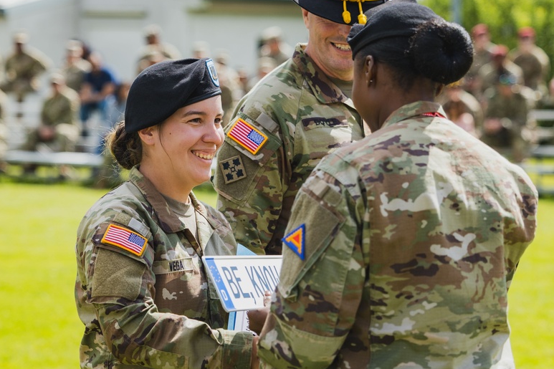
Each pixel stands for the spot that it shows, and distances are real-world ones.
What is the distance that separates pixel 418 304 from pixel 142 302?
1166 mm

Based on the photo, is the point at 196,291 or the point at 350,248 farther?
the point at 196,291

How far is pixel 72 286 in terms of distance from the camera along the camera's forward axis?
20.4 m

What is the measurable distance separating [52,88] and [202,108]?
3245cm

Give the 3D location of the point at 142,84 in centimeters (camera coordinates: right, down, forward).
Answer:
(-45, -33, 627)

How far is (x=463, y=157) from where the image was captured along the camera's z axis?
205 inches

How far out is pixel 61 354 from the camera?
599 inches

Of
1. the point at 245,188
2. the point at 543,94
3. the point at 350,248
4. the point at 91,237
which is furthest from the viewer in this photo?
the point at 543,94

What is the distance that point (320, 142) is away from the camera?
26.0ft

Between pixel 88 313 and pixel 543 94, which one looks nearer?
pixel 88 313

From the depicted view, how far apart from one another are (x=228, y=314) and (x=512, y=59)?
117ft

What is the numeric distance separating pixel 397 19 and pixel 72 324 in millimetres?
12278

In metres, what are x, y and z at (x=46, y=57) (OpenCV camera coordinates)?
(-6.46, -3.56, 52.79)

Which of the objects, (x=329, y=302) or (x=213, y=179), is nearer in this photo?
(x=329, y=302)

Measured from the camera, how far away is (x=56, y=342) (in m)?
15.9

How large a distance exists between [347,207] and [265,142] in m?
2.82

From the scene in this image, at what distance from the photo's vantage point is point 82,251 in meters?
6.20

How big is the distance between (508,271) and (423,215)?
2.16ft

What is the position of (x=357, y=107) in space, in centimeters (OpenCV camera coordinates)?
(24, -22, 551)

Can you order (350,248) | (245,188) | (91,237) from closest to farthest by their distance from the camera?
(350,248) → (91,237) → (245,188)

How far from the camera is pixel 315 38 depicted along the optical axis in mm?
8075

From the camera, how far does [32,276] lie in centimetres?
2100

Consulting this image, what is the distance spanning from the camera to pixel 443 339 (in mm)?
5039
